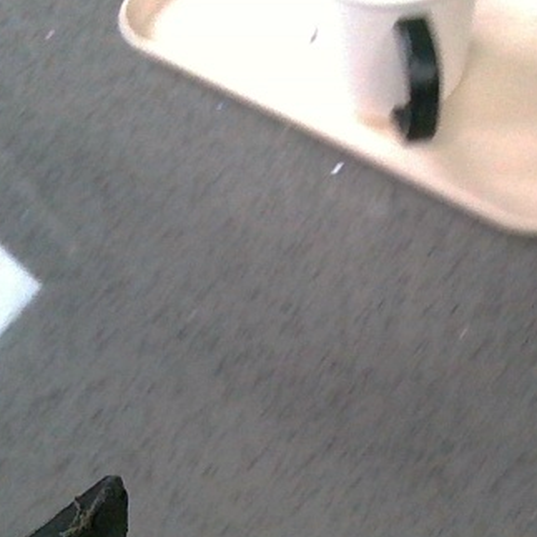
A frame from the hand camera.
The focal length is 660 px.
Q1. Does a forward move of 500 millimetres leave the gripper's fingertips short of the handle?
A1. Nope

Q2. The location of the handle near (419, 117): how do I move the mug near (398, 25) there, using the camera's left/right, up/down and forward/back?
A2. 12 millimetres to the right, 34 millimetres down, 23 millimetres forward

